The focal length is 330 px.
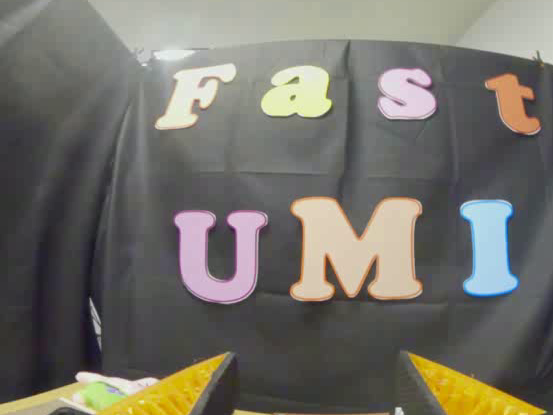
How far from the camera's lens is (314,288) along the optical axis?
0.881 metres

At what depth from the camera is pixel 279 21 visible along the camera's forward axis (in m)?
2.378

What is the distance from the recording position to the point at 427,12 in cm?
216.9

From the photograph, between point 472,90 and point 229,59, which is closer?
point 472,90

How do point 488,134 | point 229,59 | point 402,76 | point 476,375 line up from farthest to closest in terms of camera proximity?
1. point 229,59
2. point 402,76
3. point 488,134
4. point 476,375

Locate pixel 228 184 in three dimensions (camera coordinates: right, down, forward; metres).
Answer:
(-0.156, -0.086, 1.049)

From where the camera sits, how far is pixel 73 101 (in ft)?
2.952

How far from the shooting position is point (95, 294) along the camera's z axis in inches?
38.57

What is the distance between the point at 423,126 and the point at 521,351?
843 millimetres

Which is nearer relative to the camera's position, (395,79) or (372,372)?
(372,372)

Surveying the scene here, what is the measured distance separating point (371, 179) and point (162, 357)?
928 mm

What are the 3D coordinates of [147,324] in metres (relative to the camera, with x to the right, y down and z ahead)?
(-0.442, 0.427, 0.966)

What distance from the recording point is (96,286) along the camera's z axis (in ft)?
3.239

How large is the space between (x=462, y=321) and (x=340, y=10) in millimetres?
2763

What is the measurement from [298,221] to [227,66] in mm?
815

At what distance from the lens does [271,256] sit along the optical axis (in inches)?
37.04

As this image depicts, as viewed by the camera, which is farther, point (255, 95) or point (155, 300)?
point (255, 95)

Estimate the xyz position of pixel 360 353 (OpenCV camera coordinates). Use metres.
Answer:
(0.219, 0.458, 0.794)

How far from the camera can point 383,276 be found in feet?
2.751

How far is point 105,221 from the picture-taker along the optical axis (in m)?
1.053

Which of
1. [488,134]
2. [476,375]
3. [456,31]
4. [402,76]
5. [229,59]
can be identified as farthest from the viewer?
[456,31]

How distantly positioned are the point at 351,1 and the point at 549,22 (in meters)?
1.641

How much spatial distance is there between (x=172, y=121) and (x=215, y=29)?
1.763 m
